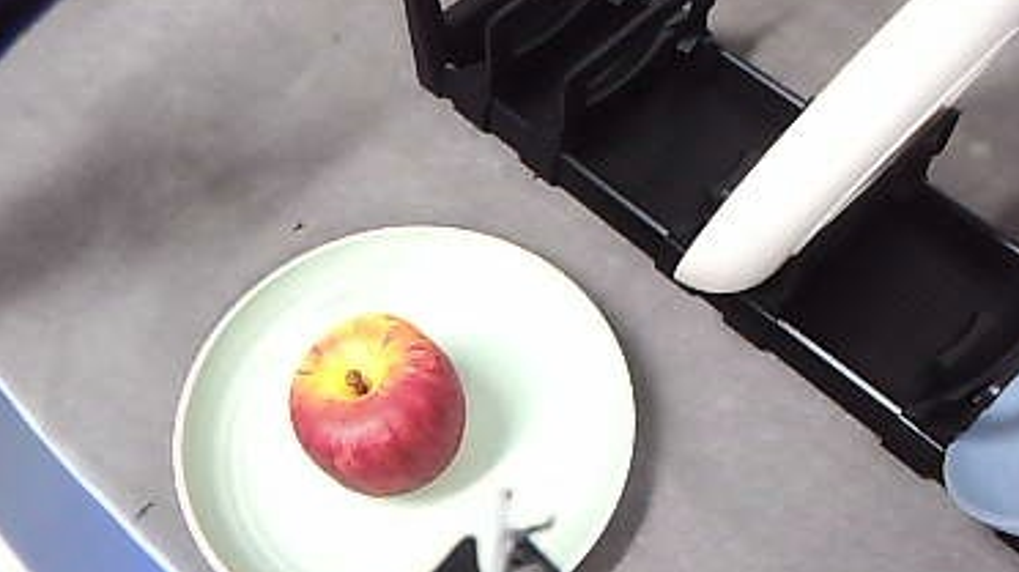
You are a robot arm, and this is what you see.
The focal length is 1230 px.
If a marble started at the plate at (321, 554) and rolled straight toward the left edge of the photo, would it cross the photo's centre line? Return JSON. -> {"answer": "no"}
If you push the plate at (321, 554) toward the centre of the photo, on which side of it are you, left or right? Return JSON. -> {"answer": "left"}
